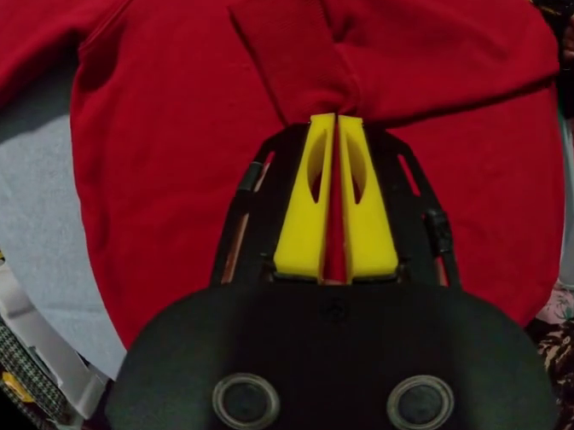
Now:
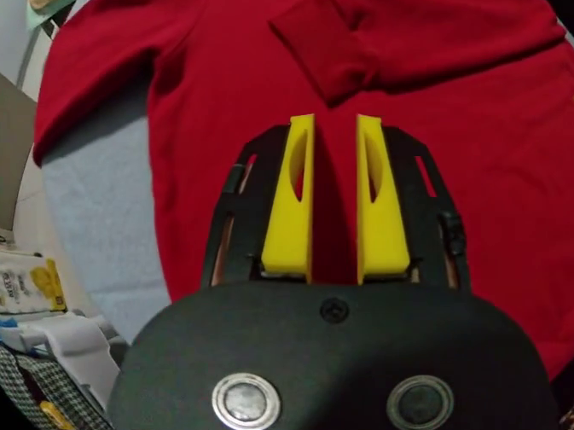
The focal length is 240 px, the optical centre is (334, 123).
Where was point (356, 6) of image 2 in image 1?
[349, 8]
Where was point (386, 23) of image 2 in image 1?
[378, 37]
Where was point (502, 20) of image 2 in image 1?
[497, 54]
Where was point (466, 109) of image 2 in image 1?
[436, 155]
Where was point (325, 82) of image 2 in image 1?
[289, 107]
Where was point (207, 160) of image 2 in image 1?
[140, 187]
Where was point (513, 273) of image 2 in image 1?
hidden
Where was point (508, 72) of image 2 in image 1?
[487, 115]
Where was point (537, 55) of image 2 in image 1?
[518, 96]
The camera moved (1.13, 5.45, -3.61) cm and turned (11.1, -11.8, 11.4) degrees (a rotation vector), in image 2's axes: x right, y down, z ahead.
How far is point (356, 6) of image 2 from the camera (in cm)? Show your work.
Match in image 1: (349, 8)
Lens distortion: too large to triangulate
Estimated depth ≈ 21.1 cm
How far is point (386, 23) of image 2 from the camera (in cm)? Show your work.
Match in image 1: (378, 37)
Lens distortion: too large to triangulate
Estimated depth ≈ 21.9 cm
